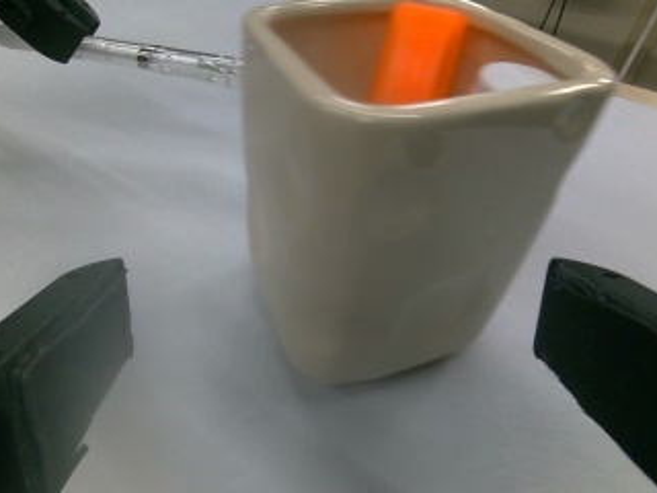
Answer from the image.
> How far is the cup located at (393, 237) from where the picture was taken? A rough figure will do. Spell it out.
one hundred nine millimetres
> How far is the spot at pixel (251, 335) from where the picture was taken? A rough figure will do. Spell it out.
one hundred seventy-three millimetres
> How far is the spot at pixel (606, 397) from where the picture was taken? A rough figure will do. Spell it out.
seventy-nine millimetres
> How far is the spot at pixel (395, 150) from where the picture was taken? A rough figure will do. Spell it out.
ninety-two millimetres
> How far is the spot at pixel (42, 101) from where the picture was taken? A rough figure will do. Spell it out.
two hundred ninety-seven millimetres
> How far is the spot at pixel (393, 383) from where the picture was taken? A rough figure will do. Spell it out.
one hundred sixty-six millimetres
